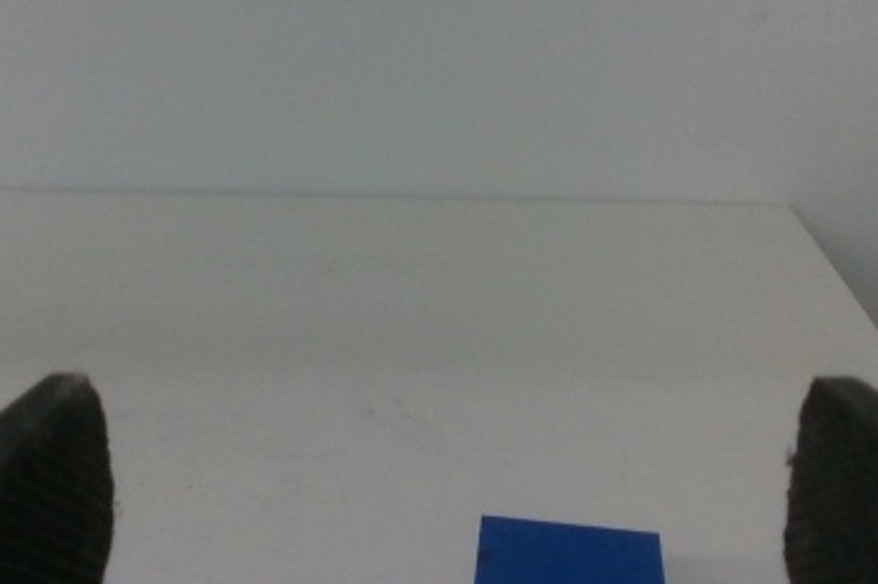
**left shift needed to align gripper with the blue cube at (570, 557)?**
nope

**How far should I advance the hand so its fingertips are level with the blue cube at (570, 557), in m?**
0.168 m

